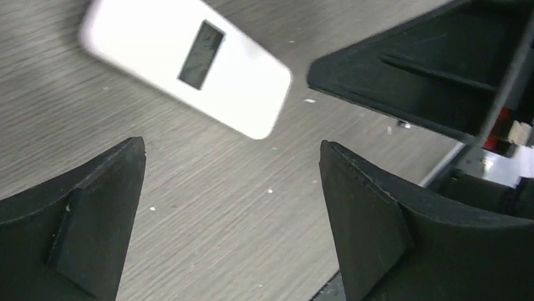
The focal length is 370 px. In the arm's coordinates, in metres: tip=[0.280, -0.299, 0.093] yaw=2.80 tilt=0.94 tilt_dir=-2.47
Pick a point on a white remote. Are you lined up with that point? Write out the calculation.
White remote: at (154, 31)
Where the gripper would land, going straight down: (152, 121)
Offset right in the picture ≈ -0.006 m
Offset up in the picture ≈ 0.050 m
Picture right, in the arm's axes = (cos(yaw), sin(yaw)) = (cos(2.80), sin(2.80)) = (-0.942, 0.335)
Picture up, in the arm's axes = (-sin(yaw), cos(yaw)) = (-0.335, -0.942)
Move = offset right × picture right + offset up × picture up = -0.006 × (-0.942, 0.335) + 0.050 × (-0.335, -0.942) = (-0.011, -0.049) m
Target = tip + move = (0.280, -0.299) + (-0.011, -0.049) = (0.269, -0.348) m
Length of the move = √((-0.011)² + (-0.049)²) = 0.050 m
Lined up (within 0.02 m)? 0.050 ≥ 0.02, so no
